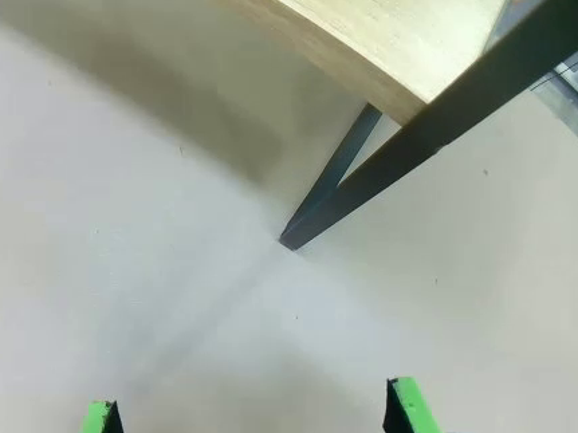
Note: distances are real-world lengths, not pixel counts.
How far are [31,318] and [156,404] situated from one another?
0.263ft

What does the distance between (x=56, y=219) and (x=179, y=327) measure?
8.8 cm

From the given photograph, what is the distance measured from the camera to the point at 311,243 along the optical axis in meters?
0.267

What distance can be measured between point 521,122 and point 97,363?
1.058ft

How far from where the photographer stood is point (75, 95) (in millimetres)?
255

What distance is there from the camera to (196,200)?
10.14 inches

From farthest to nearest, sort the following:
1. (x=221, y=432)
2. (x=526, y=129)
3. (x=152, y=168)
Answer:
1. (x=526, y=129)
2. (x=152, y=168)
3. (x=221, y=432)

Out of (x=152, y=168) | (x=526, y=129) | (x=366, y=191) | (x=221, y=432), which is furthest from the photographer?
(x=526, y=129)

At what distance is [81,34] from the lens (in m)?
0.264

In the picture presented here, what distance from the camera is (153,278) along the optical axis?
24.3 centimetres

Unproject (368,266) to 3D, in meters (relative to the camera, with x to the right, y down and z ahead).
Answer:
(0.045, 0.028, 0.272)

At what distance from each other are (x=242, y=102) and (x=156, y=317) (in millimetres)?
132

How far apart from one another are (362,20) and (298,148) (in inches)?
6.51

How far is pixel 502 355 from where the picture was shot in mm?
281

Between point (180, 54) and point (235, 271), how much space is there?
135 mm

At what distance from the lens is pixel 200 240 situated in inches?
9.96

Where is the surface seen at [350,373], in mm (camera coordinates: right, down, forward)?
(35, 86, 256)

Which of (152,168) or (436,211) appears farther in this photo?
(436,211)

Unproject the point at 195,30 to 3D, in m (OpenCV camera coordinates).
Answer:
(-0.056, -0.117, 0.282)

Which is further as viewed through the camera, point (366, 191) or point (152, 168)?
point (152, 168)

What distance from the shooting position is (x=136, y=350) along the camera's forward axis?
232mm

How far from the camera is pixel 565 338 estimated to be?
296mm

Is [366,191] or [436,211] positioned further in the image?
[436,211]
